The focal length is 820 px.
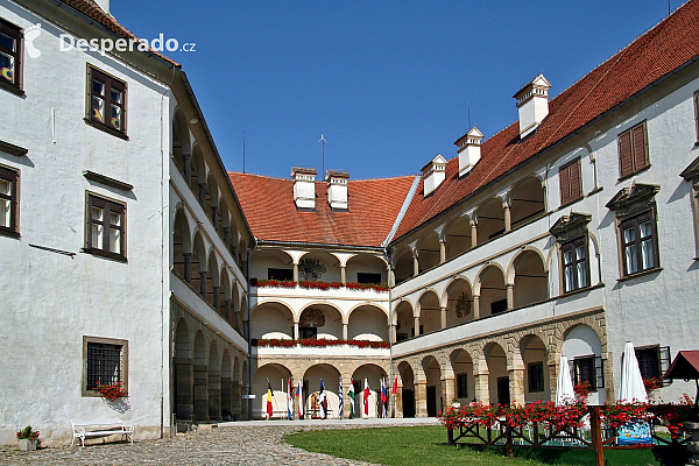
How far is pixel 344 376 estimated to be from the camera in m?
42.2

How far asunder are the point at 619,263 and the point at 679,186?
3300 mm

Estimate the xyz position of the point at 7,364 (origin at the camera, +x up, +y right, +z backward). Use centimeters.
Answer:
(-268, -699, -1678)

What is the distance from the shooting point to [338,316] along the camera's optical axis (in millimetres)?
44438

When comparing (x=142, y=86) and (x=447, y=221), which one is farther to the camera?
(x=447, y=221)

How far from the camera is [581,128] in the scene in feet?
86.8

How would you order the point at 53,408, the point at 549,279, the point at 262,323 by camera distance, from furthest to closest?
the point at 262,323 → the point at 549,279 → the point at 53,408

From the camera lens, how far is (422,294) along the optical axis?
1550 inches

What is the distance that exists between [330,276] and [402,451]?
28.7 m

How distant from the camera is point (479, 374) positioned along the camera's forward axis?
33312 millimetres

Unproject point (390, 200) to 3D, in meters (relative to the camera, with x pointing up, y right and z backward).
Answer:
(1.82, 2.35, -46.75)

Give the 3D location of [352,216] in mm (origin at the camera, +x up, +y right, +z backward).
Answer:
(941, 162, -45750)

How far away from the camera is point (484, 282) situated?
3647 cm

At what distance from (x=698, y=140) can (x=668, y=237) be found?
2715mm

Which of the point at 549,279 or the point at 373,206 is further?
the point at 373,206

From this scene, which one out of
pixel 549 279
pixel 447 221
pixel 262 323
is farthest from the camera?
pixel 262 323

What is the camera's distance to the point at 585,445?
14.1 m

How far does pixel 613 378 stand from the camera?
2459 centimetres

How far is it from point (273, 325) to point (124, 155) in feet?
78.5

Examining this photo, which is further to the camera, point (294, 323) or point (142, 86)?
point (294, 323)

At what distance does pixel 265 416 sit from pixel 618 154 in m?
24.0

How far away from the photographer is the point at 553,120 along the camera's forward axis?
31094 millimetres

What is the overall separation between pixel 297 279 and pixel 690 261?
24.3 meters
